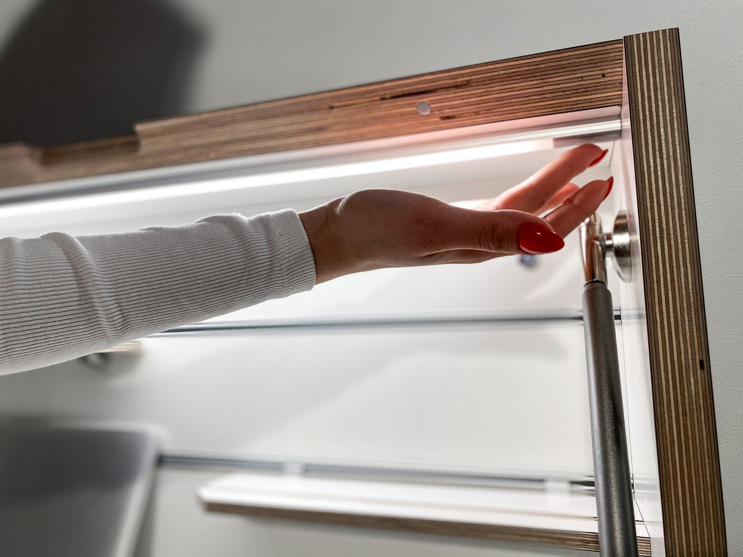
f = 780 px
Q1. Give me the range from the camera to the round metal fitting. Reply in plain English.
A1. The depth is 0.535 meters.

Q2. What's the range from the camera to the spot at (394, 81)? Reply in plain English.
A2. It's roughly 0.562 meters from the lens.

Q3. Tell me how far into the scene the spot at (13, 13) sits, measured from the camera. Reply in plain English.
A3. Looks like 0.743 meters.

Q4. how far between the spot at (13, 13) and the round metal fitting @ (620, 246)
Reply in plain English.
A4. Best guess: 0.599 meters.

